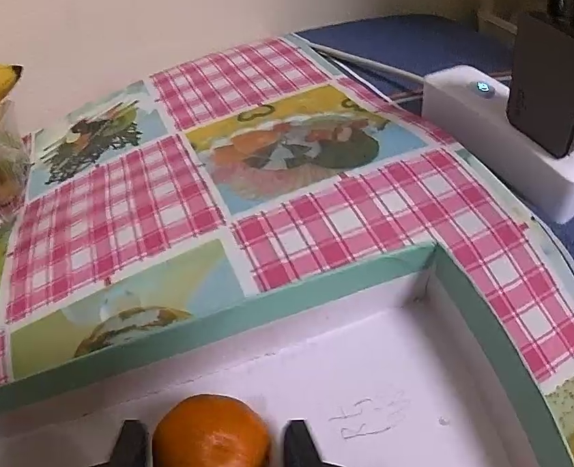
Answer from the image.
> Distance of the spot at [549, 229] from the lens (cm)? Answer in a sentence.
The depth of the spot at [549, 229] is 17.4 cm.
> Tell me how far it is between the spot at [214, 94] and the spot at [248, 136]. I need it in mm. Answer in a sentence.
Going straight from the spot at [214, 94] to the spot at [248, 136] covers 78 mm.
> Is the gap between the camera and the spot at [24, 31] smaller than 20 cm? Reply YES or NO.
NO
